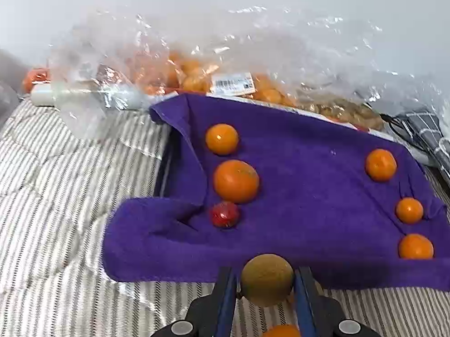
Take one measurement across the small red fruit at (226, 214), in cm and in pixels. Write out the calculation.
Physical span ≈ 2.5 cm
Endpoints: (209, 214), (240, 214)
Span in pixels = 240 − 209 = 31 px
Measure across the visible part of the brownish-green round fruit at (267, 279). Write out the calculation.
Physical span ≈ 2.3 cm
Endpoints: (266, 307), (268, 254)
Span in pixels = √((268 − 266)² + (307 − 254)²) = 53 px
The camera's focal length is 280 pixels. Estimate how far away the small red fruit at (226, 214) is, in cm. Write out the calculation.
Depth = focal length × physical span ÷ span in pixels = 280 × 2.5 ÷ 31 = 22.6 cm
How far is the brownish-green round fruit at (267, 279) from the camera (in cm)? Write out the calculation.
Depth = focal length × physical span ÷ span in pixels = 280 × 2.3 ÷ 53 = 12.2 cm
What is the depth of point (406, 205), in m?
0.299
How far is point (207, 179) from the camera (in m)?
0.259
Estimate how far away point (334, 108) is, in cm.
40.9
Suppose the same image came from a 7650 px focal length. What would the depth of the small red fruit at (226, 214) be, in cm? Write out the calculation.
Depth = focal length × physical span ÷ span in pixels = 7650 × 2.5 ÷ 31 = 616.9 cm
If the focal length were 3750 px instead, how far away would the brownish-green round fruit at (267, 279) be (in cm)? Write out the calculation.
Depth = focal length × physical span ÷ span in pixels = 3750 × 2.3 ÷ 53 = 162.7 cm
